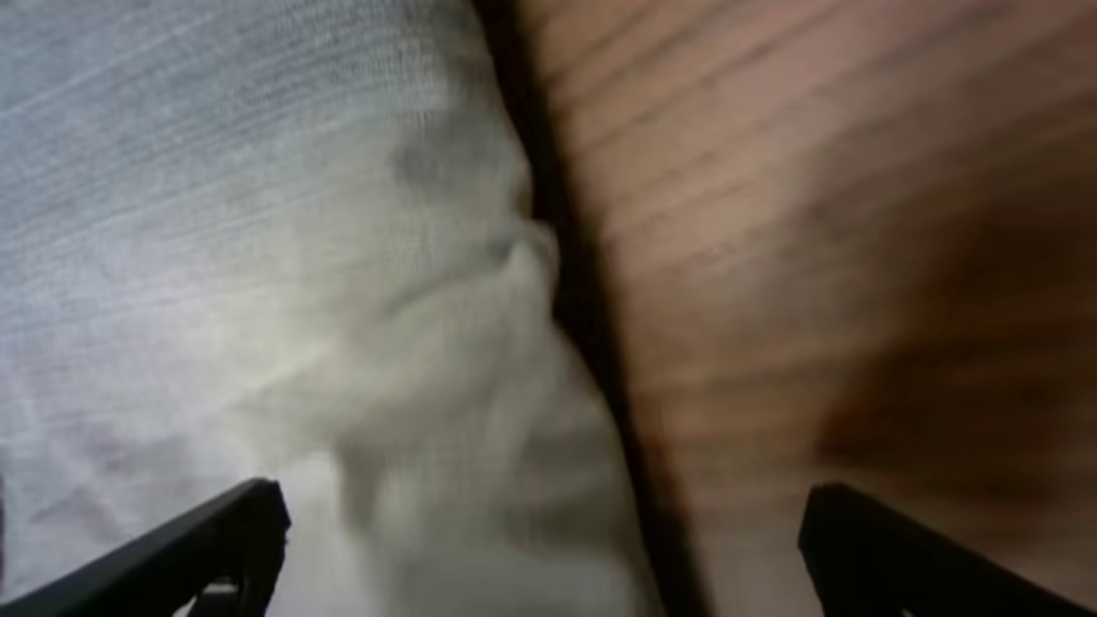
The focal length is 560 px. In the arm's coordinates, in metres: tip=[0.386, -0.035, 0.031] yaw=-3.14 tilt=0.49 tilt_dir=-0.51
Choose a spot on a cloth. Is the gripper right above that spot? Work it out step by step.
Cloth: pixel (280, 259)
Going straight down, the gripper lands at: (559, 490)
Gap right in the picture ≈ -0.064 m
Gap up in the picture ≈ 0.039 m
Picture right, in the arm's axes = (cos(yaw), sin(yaw)) = (cos(-3.14), sin(-3.14)) = (-1.000, -0.002)
Picture up, in the arm's axes = (-sin(yaw), cos(yaw)) = (0.002, -1.000)
Move = gap right × picture right + gap up × picture up = -0.064 × (-1.000, -0.002) + 0.039 × (0.002, -1.000) = (0.064, -0.039) m
Goal = tip + move = (0.386, -0.035) + (0.064, -0.039) = (0.450, -0.074) m
Distance to move = √(0.064² + (-0.039)²) = 0.075 m
Lined up (within 0.02 m)? 0.075 ≥ 0.02, so no
